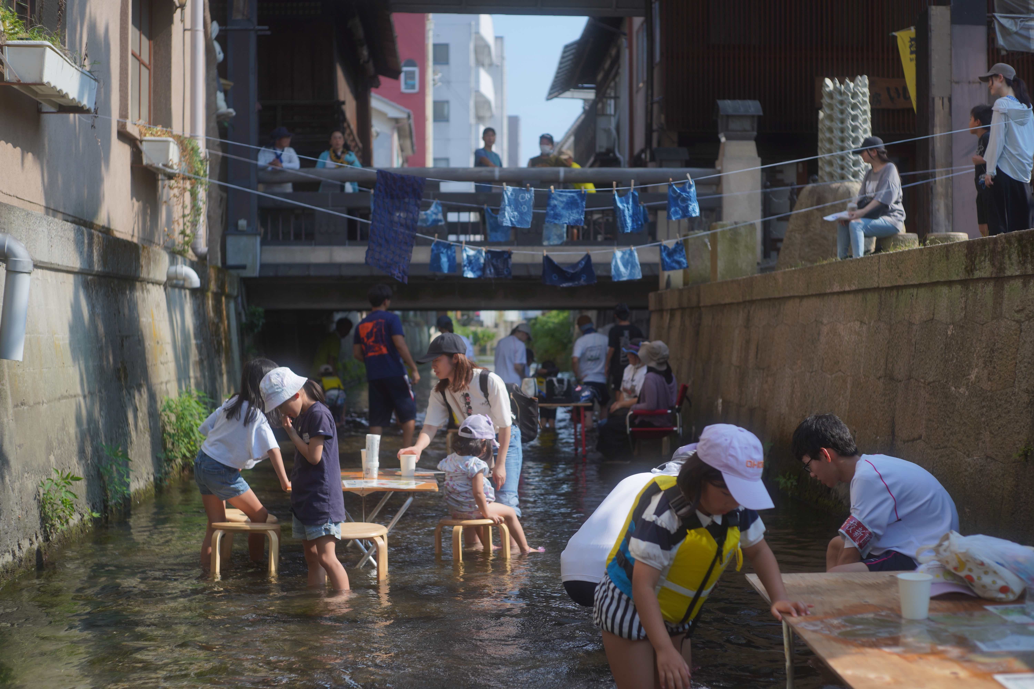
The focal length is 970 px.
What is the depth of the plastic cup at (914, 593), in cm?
293.4
